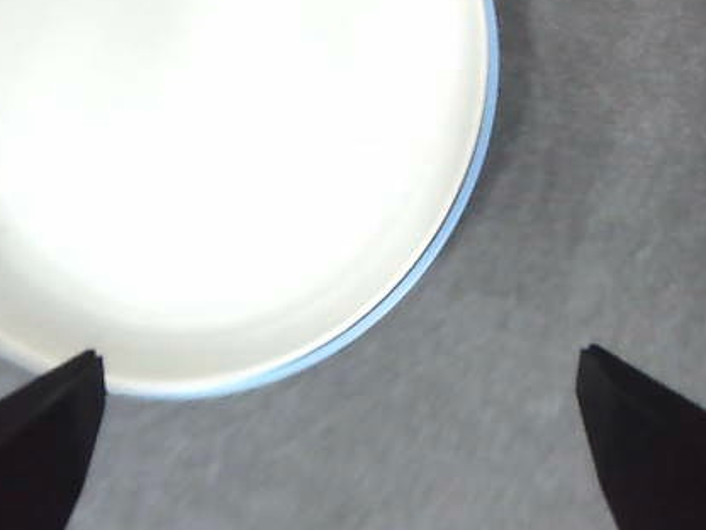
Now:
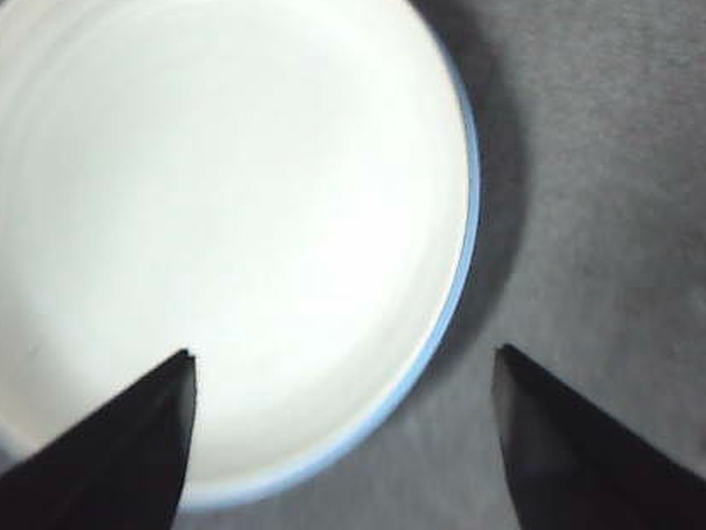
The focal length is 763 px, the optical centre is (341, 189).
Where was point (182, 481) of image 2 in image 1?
on the gripper
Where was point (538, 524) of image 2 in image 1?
on the gripper
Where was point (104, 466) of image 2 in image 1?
on the gripper
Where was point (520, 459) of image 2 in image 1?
on the gripper
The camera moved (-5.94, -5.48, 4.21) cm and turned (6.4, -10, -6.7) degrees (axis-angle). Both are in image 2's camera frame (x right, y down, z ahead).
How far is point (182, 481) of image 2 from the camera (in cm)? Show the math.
Same point in image 1: it moves with the camera, so can't triangulate
Estimated depth ≈ 11.6 cm
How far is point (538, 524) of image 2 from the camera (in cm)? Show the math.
Same point in image 1: it moves with the camera, so can't triangulate
Estimated depth ≈ 10.1 cm
